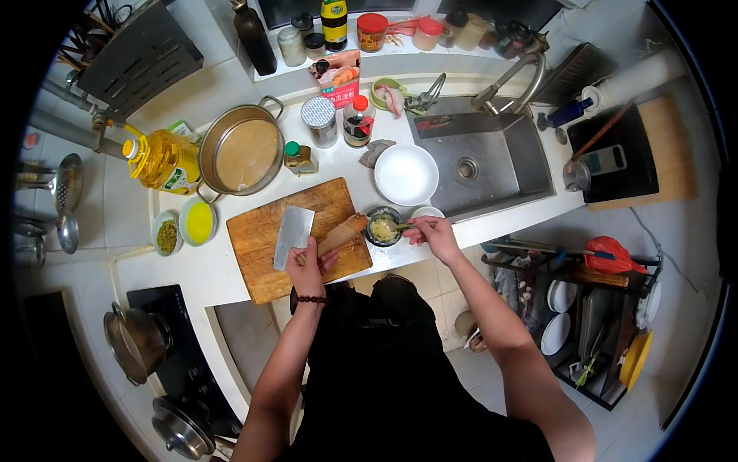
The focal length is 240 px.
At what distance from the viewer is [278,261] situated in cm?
62.3

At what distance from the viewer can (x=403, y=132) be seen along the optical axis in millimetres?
711

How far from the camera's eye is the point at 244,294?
2.070 feet

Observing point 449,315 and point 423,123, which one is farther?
point 449,315

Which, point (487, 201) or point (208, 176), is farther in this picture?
point (487, 201)

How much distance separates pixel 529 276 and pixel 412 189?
1.058 m

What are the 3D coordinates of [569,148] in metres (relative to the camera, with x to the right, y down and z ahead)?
(0.922, -0.367, 0.793)

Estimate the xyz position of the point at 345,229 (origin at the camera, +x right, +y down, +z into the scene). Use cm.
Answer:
(-6.1, 0.9, 48.7)

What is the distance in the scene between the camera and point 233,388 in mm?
622

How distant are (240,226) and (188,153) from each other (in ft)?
0.930

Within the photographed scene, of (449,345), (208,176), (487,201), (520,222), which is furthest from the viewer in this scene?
(449,345)

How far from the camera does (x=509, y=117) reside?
0.891m

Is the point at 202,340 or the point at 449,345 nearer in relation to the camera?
the point at 202,340

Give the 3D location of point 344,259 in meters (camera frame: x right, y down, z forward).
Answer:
(-0.085, 0.097, 0.664)

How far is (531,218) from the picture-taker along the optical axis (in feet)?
2.519

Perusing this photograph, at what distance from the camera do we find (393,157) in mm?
613

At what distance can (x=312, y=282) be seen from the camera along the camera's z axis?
1.353 feet

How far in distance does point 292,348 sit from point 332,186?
0.445 metres

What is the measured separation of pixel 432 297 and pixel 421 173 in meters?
1.099

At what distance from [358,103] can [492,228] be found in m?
0.580

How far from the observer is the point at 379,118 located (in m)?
0.713

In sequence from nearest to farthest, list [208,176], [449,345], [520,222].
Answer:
[208,176] < [520,222] < [449,345]

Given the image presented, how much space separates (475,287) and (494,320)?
8.1cm
